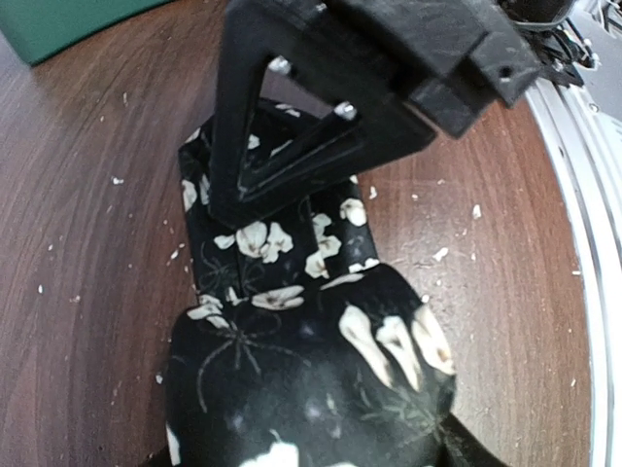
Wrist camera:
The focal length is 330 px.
Looking at this photo, what's the depth of point (198, 331)? Tell me briefly.
Answer: The scene depth at point (198, 331) is 7.0 centimeters.
Quick check: how far is point (303, 311) from point (179, 31)? Use a full sentence.
Answer: Point (179, 31) lies at a distance from point (303, 311) of about 23.6 centimeters.
Compared with point (517, 373), is point (492, 24) closer to the camera?
Answer: yes
If you measured from the camera, would point (179, 31) or point (303, 311) be closer? Use a full sentence.
Answer: The nearer to the camera, of point (179, 31) and point (303, 311), is point (303, 311).
I'm trying to tell which is farther from the camera, point (409, 379) or point (61, 68). Use a full sentence.
Answer: Ranking point (409, 379) and point (61, 68) by depth, the farther comes out as point (61, 68).
Report the point-to-point distance between point (492, 24) and point (409, 379). Tell me briefly.
Answer: The Euclidean distance from point (492, 24) to point (409, 379) measures 7.6 centimeters.
